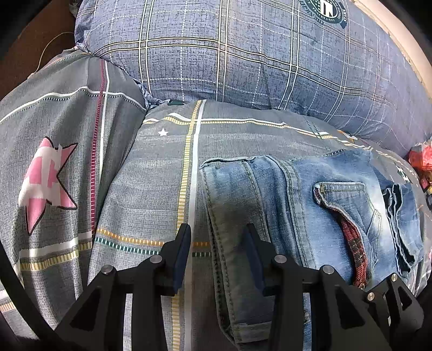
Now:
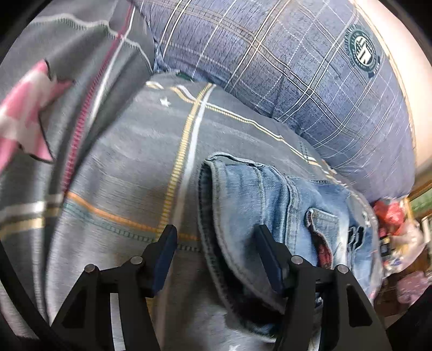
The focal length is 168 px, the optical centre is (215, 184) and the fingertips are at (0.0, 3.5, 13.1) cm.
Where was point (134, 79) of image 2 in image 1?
[129, 123]
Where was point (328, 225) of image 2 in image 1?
[350, 195]
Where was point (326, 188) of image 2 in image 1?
[342, 157]
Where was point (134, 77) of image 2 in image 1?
[129, 121]
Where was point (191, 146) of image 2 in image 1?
[193, 163]
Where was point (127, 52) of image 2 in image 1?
[113, 103]
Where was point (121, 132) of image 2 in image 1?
[131, 171]
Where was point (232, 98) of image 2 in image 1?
[226, 105]
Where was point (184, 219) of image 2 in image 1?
[197, 229]
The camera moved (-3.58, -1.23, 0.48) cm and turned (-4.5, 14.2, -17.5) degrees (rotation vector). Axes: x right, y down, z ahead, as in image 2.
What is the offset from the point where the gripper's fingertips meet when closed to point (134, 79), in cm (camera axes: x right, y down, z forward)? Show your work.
Same point in image 1: (129, 123)
Lens distortion: too large to triangulate
Estimated depth ≈ 17.8 cm
Right of the camera ≈ -11.1 cm
Down from the camera ≈ -14.4 cm
From the fingertips = (right, down, depth) − fingertips = (-11.1, -14.4, 17.8) − (0.0, 3.5, 13.1) = (-11.1, -17.9, 4.7) cm
Would closing now pinch that exact spot? no
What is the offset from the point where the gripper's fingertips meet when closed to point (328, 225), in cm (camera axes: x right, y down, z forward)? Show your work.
Same point in image 1: (350, 195)
Lens distortion: noticeable, but triangulation still works here
Without the rotation = (350, 195) rotated by (4.5, -14.2, 17.5) degrees = (286, 210)
Parallax in x = 286 − 328 = -42 px
Pixels from centre = 286 − 215 = 71 px
Depth = (focal length × move right − pixels from centre × move ahead) / parallax = (168 × (-3.58) − 71 × 0.48) / (-42) = (-601.44 − 34.08) / (-42) = -635.52 / (-42) = 15.1 cm
Right of the camera ≈ 12.6 cm
Down from the camera ≈ 4.7 cm
From the fingertips = (right, down, depth) − fingertips = (12.6, 4.7, 15.1) − (0.0, 3.5, 13.1) = (12.6, 1.2, 2.0) cm
Would closing now pinch that exact spot? no
